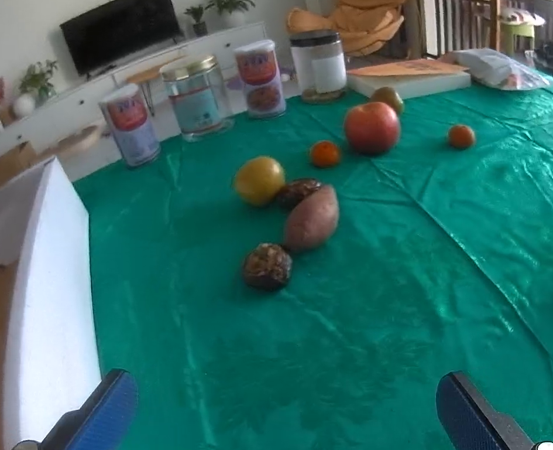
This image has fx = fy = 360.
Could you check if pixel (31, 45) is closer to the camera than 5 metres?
yes

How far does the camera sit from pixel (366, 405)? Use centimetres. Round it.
~20 centimetres

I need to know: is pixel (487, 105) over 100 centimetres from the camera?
no

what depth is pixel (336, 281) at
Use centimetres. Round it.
~29 centimetres

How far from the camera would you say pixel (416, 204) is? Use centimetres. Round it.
~34 centimetres

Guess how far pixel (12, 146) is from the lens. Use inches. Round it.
~91 inches

